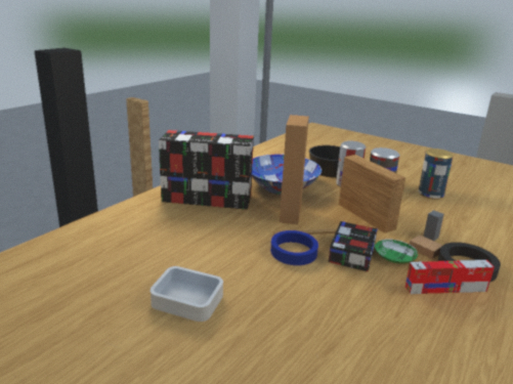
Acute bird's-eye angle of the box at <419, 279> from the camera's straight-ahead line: 82 degrees
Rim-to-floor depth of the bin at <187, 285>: 2.3 centimetres
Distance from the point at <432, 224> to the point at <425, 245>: 6.4 centimetres
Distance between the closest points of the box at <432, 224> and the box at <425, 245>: 2.6 centimetres
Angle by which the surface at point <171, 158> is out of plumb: 0 degrees
